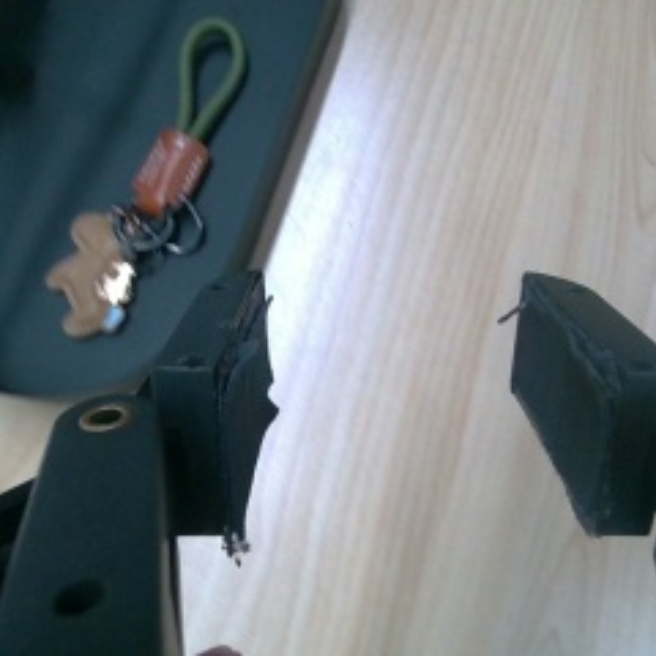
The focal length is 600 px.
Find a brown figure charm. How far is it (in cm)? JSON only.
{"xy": [88, 274], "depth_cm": 26.8}
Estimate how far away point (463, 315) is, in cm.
26.2
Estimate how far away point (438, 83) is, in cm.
28.8
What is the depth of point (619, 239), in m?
0.268
